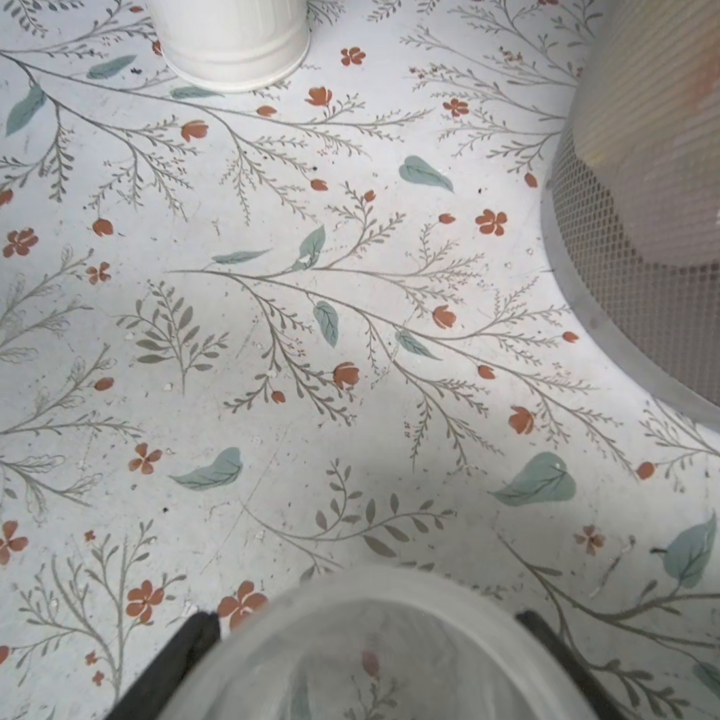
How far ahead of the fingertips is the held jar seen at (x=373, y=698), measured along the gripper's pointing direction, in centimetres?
Looks like 2.9 cm.

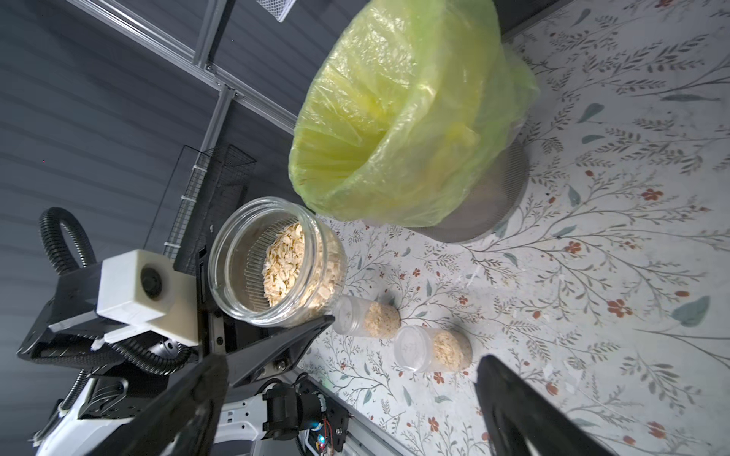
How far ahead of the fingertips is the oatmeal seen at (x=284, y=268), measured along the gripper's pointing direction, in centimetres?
Looks like 9.3 cm.

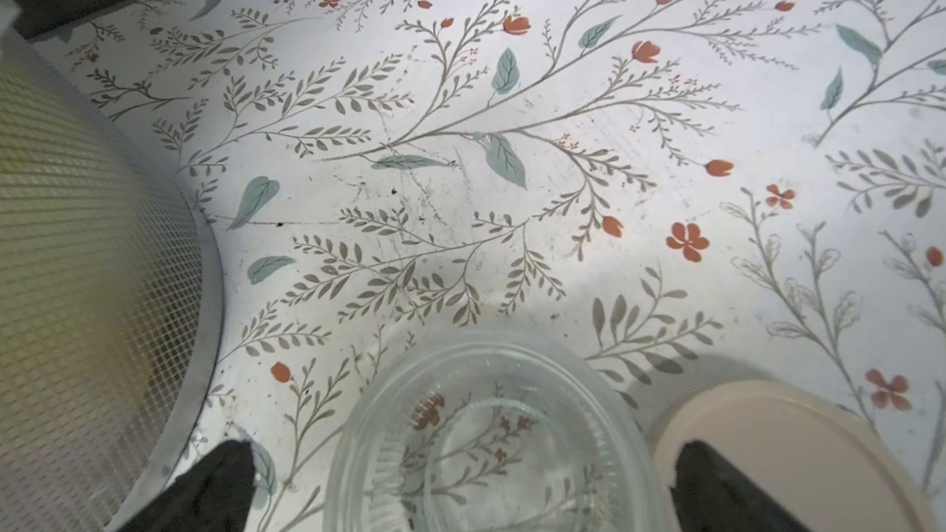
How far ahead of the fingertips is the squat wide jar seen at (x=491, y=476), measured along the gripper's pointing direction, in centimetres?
Looks like 3.9 cm.

